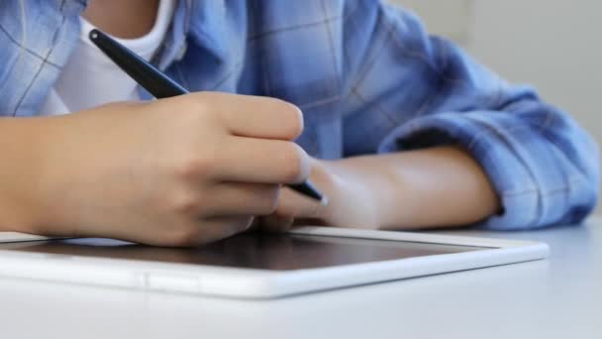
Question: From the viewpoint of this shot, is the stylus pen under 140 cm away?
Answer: Yes.

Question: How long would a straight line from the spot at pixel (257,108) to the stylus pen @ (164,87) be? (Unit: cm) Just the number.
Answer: 5.0

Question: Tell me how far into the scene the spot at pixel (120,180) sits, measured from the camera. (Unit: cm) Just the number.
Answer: 58.3

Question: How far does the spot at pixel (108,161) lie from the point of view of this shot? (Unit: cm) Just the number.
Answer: 58.5

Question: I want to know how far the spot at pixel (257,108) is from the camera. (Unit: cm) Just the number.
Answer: 57.7

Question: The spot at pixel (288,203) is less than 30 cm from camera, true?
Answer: No.

